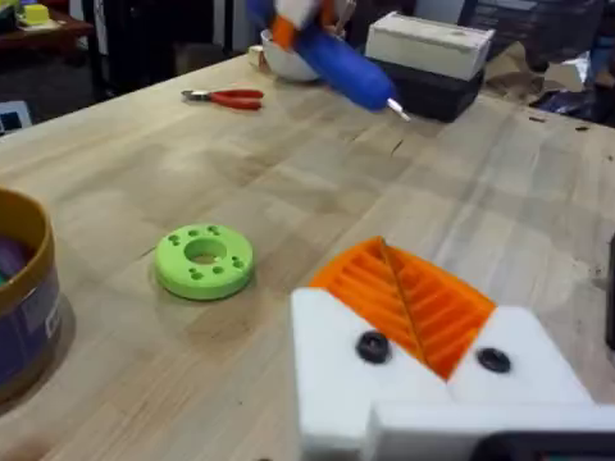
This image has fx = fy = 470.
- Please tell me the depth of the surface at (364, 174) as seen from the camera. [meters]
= 0.605
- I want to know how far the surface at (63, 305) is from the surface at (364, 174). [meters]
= 0.386
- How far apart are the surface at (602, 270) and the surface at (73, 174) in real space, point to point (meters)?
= 0.577
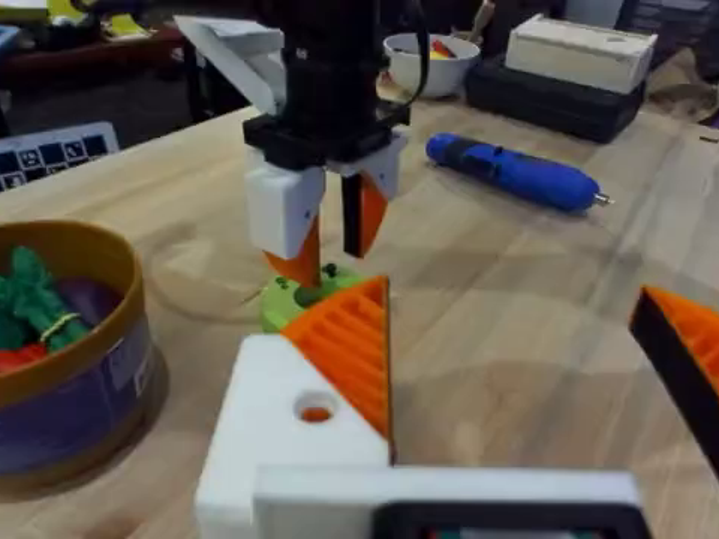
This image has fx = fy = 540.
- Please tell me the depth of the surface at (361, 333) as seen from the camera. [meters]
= 0.163
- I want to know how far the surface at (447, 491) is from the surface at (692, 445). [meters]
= 0.321
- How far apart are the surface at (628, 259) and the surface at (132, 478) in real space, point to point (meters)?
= 0.451
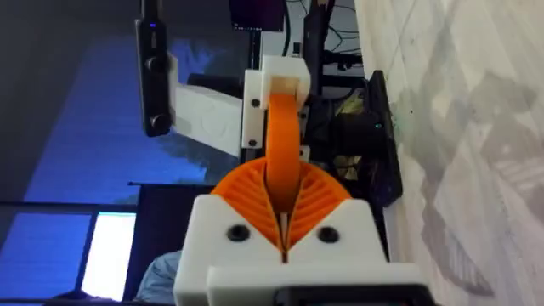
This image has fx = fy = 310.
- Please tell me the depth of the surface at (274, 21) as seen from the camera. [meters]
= 2.030
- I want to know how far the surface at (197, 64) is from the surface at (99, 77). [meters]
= 0.823
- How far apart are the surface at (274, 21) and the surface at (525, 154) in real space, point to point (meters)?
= 2.010
